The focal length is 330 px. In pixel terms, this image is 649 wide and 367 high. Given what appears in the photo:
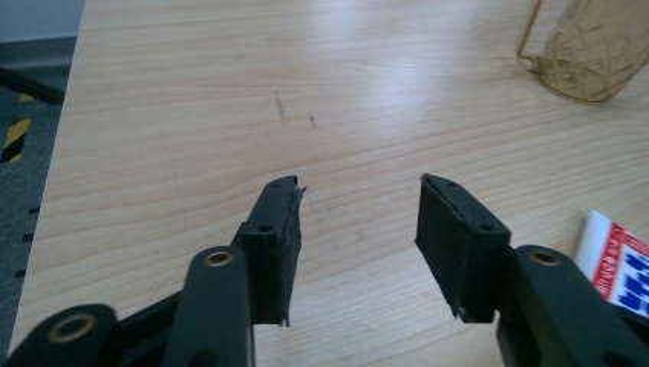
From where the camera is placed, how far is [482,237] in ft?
0.24

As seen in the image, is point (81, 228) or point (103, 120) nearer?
point (81, 228)

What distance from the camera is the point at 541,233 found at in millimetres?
200

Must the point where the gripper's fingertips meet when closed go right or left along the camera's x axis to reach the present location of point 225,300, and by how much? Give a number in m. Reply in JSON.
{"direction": "left", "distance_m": 0.027}

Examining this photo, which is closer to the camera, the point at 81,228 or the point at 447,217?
the point at 447,217

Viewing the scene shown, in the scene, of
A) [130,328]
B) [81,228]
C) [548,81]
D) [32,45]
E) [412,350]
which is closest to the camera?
[130,328]

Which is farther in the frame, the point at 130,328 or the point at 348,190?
the point at 348,190

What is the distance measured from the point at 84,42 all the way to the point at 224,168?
0.20 meters

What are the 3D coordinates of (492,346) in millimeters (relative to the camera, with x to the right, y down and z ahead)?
(80, 78, 157)

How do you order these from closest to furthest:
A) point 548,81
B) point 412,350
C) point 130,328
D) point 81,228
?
point 130,328
point 412,350
point 81,228
point 548,81

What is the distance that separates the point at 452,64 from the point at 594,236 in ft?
0.64

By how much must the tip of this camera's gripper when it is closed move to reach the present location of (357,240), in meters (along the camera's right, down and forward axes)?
(0.009, 0.025, 0.074)

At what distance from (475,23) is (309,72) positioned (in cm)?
21.3

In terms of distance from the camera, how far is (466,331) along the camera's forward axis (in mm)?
161

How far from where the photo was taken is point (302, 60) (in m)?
0.30

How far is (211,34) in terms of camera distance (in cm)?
31.3

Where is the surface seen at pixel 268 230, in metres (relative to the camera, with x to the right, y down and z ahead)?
(-0.013, 0.011, 0.077)

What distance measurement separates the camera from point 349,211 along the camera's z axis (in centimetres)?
20.0

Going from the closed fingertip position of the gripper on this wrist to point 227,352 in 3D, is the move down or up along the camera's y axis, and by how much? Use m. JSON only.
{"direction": "down", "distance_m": 0.017}

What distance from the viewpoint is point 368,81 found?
28.3 cm

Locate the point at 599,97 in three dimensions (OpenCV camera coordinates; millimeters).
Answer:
(234, -74, 280)

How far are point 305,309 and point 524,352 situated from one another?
4.42 inches

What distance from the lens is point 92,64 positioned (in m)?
0.27

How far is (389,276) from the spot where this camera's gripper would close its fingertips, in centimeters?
7.9

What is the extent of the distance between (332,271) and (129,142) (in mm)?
160

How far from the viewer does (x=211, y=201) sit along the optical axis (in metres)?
0.20

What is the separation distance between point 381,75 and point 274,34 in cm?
11.4
